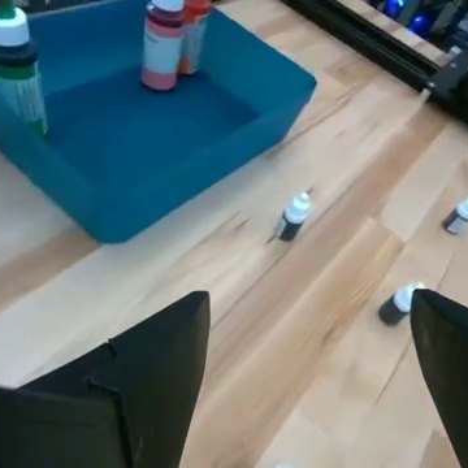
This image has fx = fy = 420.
Input: The blue tray at [138, 147] should sit in the middle of the final image. Trimming is not allowed, only adding canvas: which side, left or right?
Output: Left.
Input: Moving the white cap at [5, 31] the least distance sideways to touch a side border, which border, right or left, would it touch?
Output: Left.
